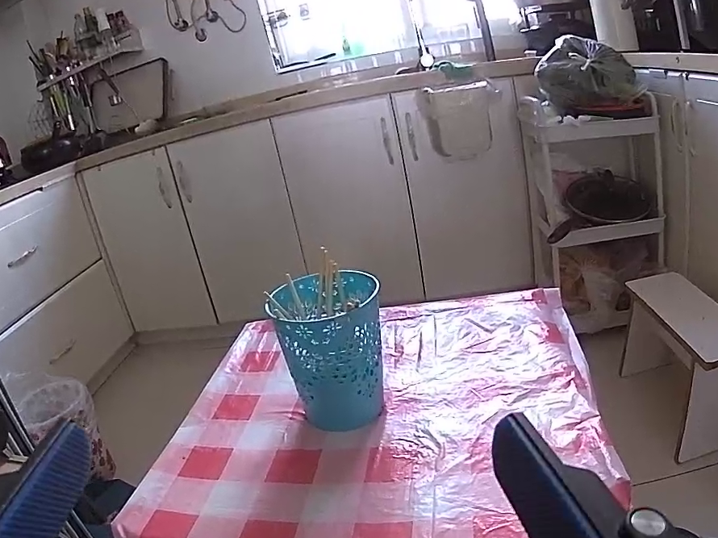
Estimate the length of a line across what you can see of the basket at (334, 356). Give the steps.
True size: about 10.8 cm
Edges: (290, 372), (380, 337)
Size in pixels = sqrt((380 - 290)^2 + (372 - 337)^2) = 97 px
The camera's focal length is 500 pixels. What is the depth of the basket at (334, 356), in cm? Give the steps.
Distance from the camera = focal length * true size / size in pixels = 500 * 10.8 / 97 = 55.7 cm
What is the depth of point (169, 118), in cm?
198.5
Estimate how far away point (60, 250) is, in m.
1.54
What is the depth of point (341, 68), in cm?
186.4
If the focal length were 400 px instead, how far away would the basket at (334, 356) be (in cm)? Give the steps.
Distance from the camera = focal length * true size / size in pixels = 400 * 10.8 / 97 = 44.5 cm
